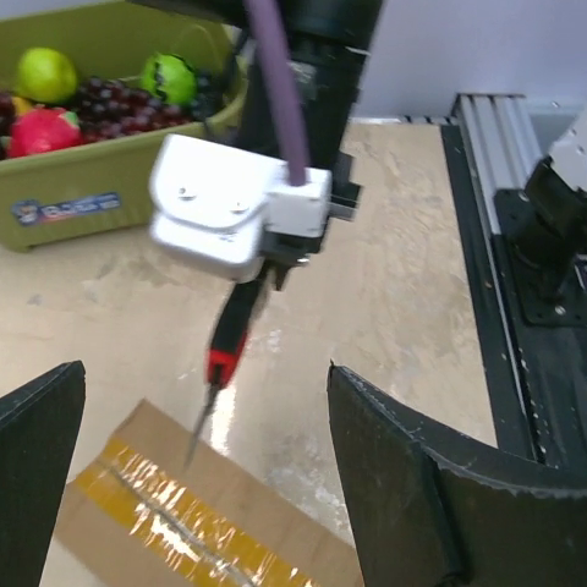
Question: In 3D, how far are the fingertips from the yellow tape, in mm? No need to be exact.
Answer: roughly 216 millimeters

